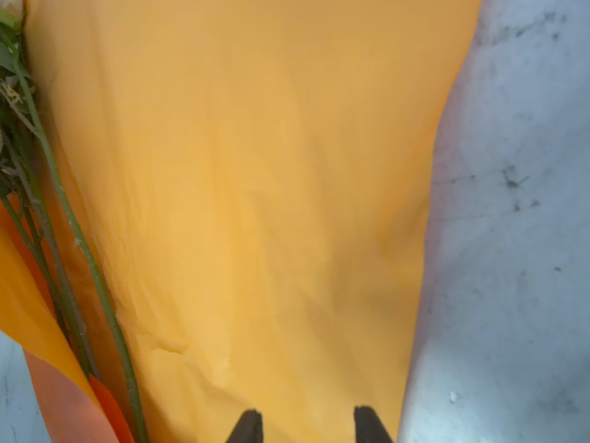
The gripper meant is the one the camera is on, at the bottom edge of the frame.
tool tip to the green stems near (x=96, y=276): 22.3 centimetres
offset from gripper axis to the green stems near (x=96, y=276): left by 15.9 centimetres and down by 4.5 centimetres
